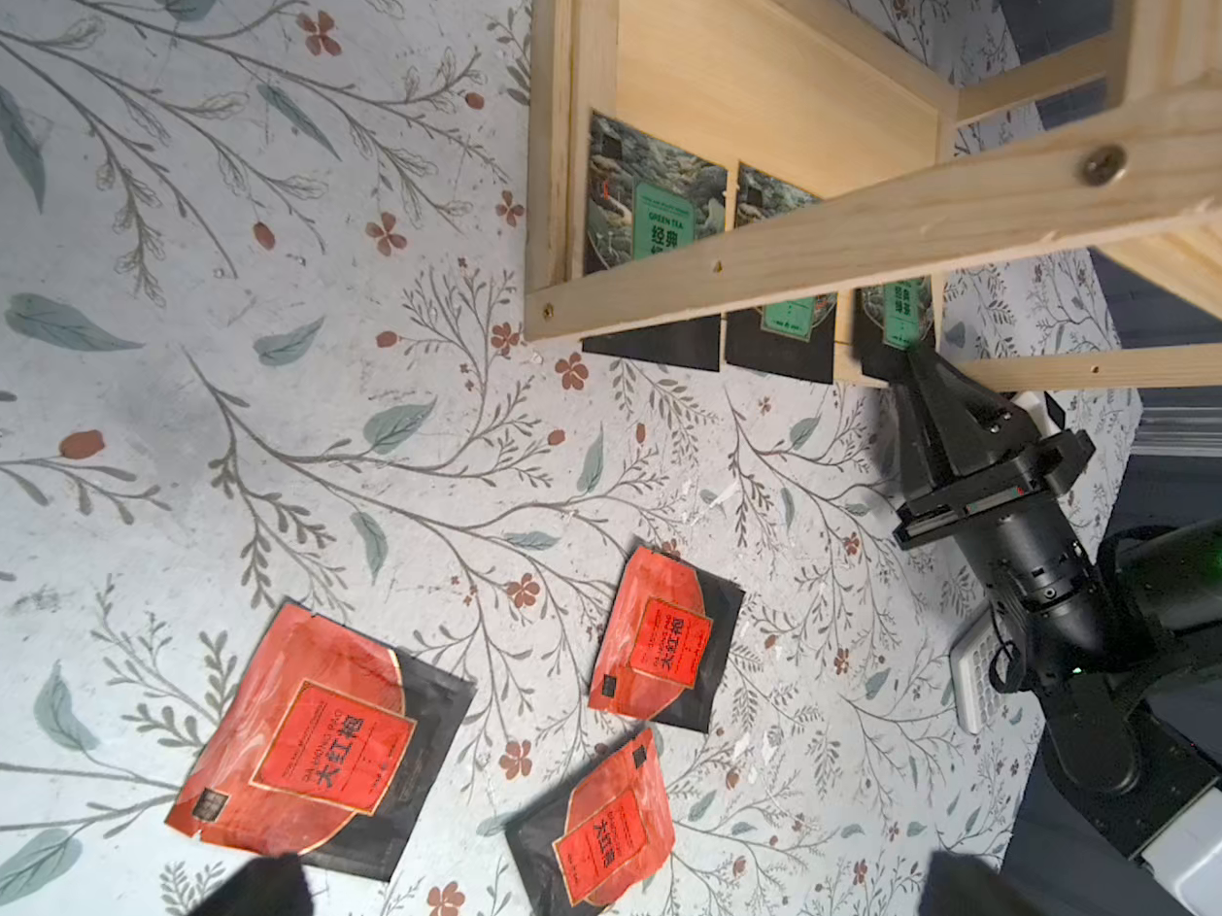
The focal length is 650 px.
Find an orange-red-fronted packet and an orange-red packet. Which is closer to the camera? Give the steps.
Orange-red-fronted packet: at (313, 775), depth ~ 24.3 cm
Orange-red packet: at (676, 605), depth ~ 34.5 cm
Compare the depths: 24.3 < 34.5
Closer: orange-red-fronted packet
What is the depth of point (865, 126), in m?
0.370
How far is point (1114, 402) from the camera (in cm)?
69.1
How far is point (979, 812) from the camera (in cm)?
59.5
